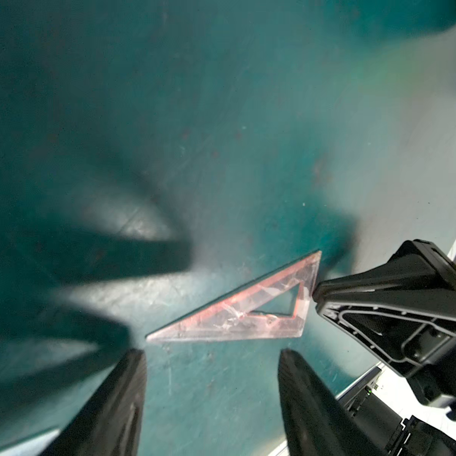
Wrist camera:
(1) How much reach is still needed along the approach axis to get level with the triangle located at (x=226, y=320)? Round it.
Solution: 3 cm forward.
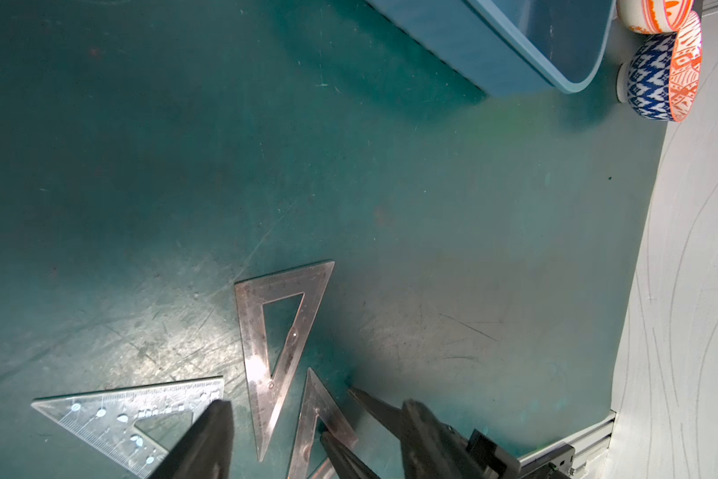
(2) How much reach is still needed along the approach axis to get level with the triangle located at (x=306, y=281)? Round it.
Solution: 11 cm forward.
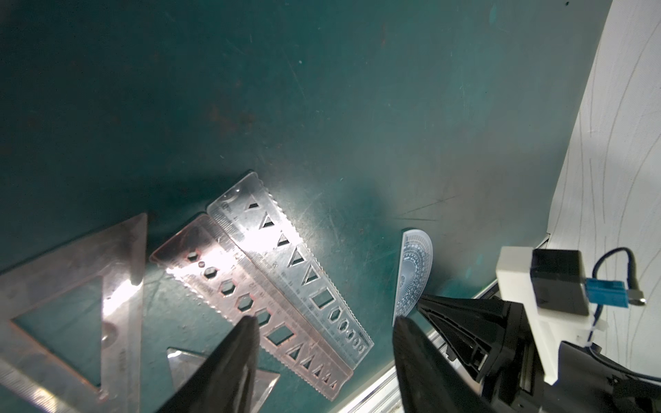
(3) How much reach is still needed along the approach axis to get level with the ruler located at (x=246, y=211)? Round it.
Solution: 5 cm forward.
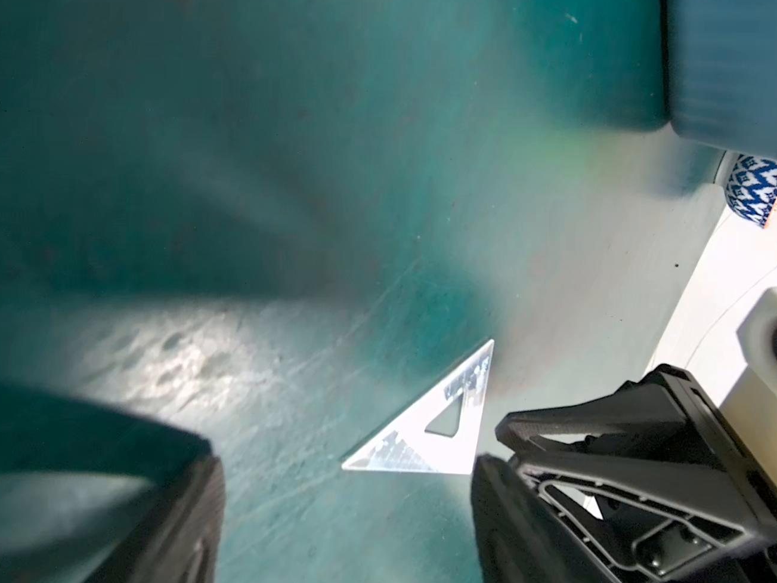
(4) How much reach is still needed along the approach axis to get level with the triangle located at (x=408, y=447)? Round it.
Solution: 6 cm forward.
